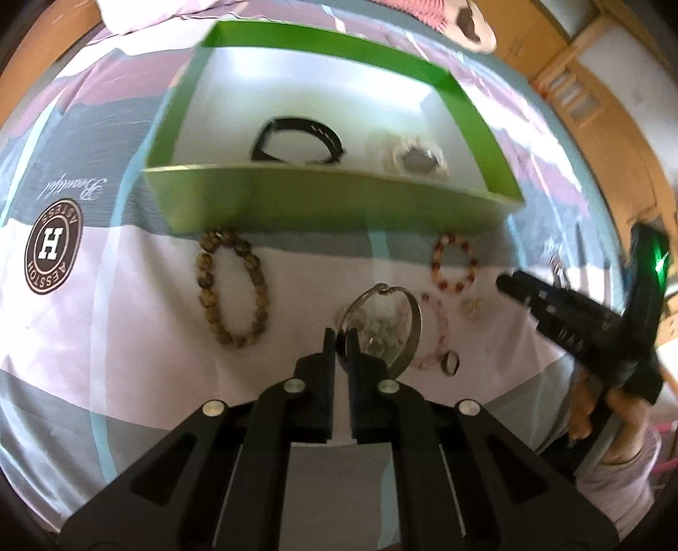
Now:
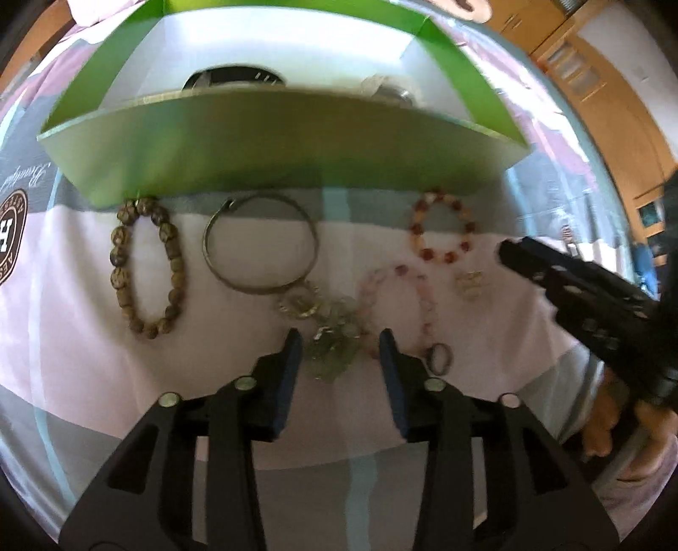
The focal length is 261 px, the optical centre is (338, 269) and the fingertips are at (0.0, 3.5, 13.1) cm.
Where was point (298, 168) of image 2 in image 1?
[350, 218]
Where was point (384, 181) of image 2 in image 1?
[412, 226]
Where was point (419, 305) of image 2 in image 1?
[437, 323]
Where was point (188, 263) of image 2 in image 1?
[270, 289]
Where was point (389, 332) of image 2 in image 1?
[417, 342]
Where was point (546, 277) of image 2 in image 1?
[531, 301]
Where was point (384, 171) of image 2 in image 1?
[412, 220]
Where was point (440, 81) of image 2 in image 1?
[454, 133]
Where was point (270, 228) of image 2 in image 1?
[333, 263]
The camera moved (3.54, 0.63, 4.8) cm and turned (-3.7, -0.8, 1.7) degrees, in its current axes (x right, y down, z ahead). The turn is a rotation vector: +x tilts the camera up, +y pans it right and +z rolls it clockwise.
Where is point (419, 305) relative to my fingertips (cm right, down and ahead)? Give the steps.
In image 1: (437, 323)
Lens distortion: too large to triangulate
Estimated depth ≈ 15.2 cm
Right of the camera ≈ 4.9 cm
Down from the camera ≈ 2.2 cm
Offset = (right, down, depth) - fingertips = (4.9, 2.2, 15.2) - (0.0, 3.5, 13.1) = (4.9, -1.3, 2.1) cm
Would the fingertips close on that exact spot? no
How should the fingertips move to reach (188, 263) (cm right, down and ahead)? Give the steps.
In image 1: (270, 289)
Lens distortion: too large to triangulate
Estimated depth ≈ 11.8 cm
Right of the camera ≈ -7.7 cm
Down from the camera ≈ -0.3 cm
Offset = (right, down, depth) - fingertips = (-7.7, -0.3, 11.8) - (0.0, 3.5, 13.1) = (-7.7, -3.8, -1.3) cm
Would the fingertips close on that exact spot? no
